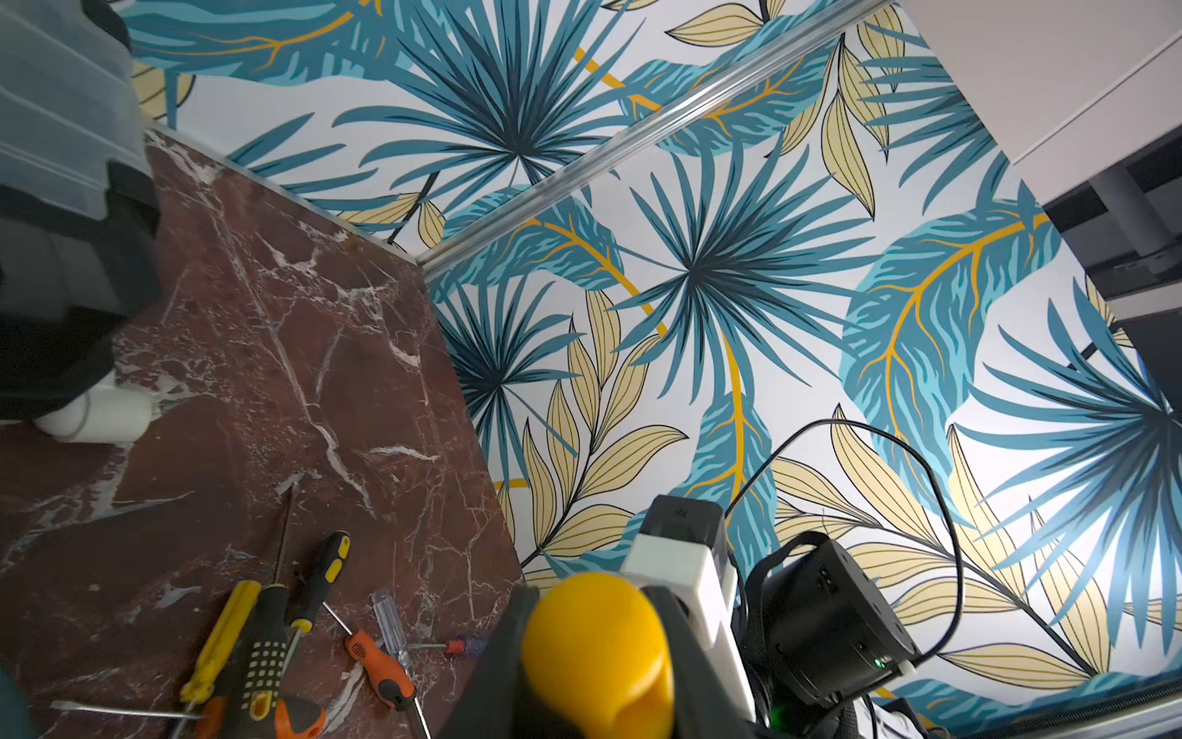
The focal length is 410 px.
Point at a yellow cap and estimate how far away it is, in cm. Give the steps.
Pixel: (597, 663)
Endpoints: (521, 656), (669, 656)
Apparent size = 669 - 521 = 148 px
Actual size ≈ 2.3 cm
Distance = focal length · actual size / apparent size = 410 · 2.3 / 148 = 6.4 cm
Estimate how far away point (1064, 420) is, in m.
0.577
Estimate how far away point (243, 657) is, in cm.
27.4
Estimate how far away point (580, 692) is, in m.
0.058
